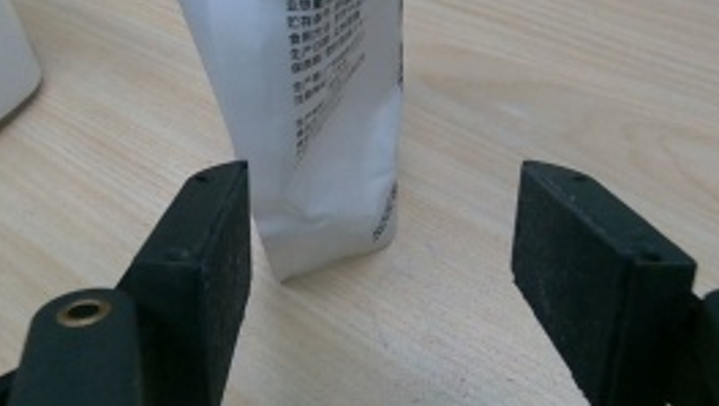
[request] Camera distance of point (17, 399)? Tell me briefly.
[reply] Approximately 5.3 centimeters.
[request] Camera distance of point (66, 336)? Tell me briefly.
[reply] Approximately 6.1 centimeters.
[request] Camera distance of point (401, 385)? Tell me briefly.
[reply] Approximately 15.4 centimeters.
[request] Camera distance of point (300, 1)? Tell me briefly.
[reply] Approximately 9.9 centimeters.
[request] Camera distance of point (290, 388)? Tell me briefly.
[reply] Approximately 15.2 centimeters.
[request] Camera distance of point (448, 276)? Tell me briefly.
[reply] Approximately 17.4 centimeters.
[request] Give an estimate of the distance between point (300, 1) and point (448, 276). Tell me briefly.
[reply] Looks like 10.0 centimeters.
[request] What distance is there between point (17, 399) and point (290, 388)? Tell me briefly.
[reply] Looks like 10.4 centimeters.
